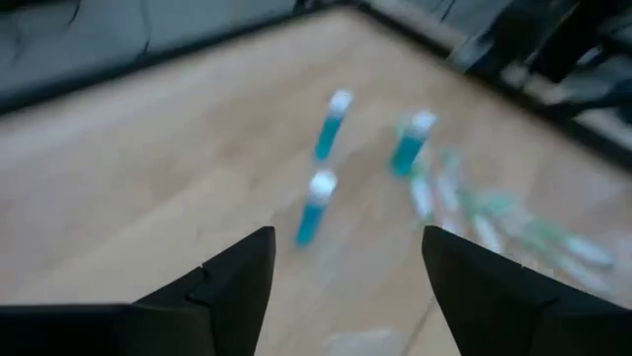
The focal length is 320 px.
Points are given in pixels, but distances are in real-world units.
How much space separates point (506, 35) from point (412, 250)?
49.7 cm

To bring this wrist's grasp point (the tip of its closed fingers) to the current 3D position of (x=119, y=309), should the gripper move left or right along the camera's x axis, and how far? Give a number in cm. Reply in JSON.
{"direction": "left", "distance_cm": 3.3}

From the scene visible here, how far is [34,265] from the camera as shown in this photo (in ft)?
0.920

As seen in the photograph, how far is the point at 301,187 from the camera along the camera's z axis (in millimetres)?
400

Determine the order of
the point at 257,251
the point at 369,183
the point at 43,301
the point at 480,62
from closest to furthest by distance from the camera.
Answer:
the point at 257,251, the point at 43,301, the point at 369,183, the point at 480,62

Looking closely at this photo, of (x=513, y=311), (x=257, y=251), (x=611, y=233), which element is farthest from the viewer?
(x=611, y=233)

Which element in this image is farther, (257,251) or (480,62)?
(480,62)

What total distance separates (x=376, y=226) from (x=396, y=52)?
441 mm

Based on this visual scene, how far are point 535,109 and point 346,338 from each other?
598mm

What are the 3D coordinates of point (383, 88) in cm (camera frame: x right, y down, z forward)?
(11.7, -16.7, 57.6)

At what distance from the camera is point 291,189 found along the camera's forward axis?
396mm

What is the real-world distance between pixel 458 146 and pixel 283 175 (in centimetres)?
30.0

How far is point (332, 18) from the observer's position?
0.702 m

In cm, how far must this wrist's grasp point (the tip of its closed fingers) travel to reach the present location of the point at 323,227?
26.4

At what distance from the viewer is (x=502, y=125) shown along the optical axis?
59.0 cm

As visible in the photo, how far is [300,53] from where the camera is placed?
0.587 metres

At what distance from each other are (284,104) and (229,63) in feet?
0.403

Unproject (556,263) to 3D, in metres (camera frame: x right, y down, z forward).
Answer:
(0.309, 0.107, 0.412)

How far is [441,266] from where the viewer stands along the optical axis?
0.093 meters

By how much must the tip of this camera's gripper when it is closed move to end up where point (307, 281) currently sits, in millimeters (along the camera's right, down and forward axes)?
(-22, 83, 219)

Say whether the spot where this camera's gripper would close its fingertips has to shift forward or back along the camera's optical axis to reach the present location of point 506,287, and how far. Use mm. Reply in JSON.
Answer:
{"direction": "back", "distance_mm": 43}

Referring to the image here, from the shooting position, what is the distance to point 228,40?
555 millimetres

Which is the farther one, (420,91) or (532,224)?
(420,91)

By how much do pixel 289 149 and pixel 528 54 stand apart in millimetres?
521

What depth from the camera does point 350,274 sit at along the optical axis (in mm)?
343

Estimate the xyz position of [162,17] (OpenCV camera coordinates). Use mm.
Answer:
(-990, -1038, 2008)

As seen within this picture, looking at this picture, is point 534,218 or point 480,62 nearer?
point 534,218
